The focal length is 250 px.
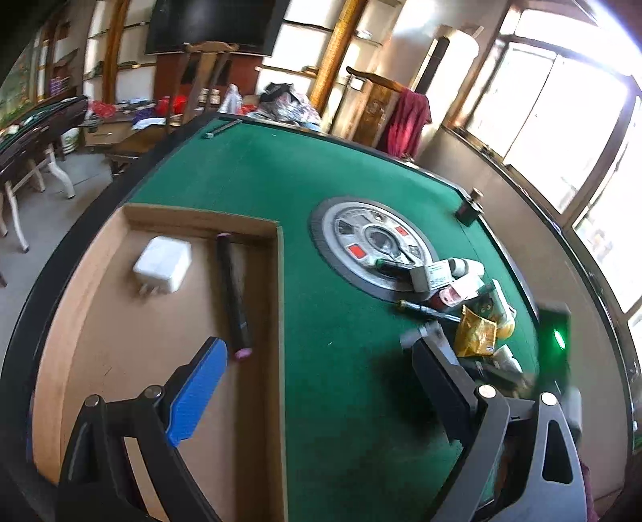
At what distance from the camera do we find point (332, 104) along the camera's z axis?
180.1cm

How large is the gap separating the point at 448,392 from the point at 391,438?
0.16m

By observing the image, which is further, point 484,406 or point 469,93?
point 469,93

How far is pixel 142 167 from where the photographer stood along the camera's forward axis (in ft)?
1.05

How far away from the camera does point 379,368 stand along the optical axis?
234 mm

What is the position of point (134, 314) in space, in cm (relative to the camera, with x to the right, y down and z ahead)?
(-17.6, 4.1, 18.2)

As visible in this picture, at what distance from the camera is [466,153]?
1.46m

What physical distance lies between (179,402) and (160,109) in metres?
2.31

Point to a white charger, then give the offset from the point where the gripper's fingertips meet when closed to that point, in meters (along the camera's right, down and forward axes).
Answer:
(163, 263), offset (-0.150, -0.042, 0.072)

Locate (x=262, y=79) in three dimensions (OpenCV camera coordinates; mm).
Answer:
(-511, -1679, 1643)

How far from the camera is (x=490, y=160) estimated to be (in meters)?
1.25

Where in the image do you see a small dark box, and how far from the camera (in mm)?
(468, 211), 531 mm

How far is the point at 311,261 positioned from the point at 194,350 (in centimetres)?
17.3

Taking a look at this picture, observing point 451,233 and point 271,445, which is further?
point 451,233

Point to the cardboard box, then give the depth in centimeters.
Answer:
[277,321], 19.2 centimeters

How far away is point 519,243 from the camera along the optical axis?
3.365ft

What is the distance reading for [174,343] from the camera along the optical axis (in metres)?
0.18

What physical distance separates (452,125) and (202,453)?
7.743 feet

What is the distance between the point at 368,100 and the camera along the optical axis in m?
1.08

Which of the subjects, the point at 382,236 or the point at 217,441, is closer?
the point at 217,441
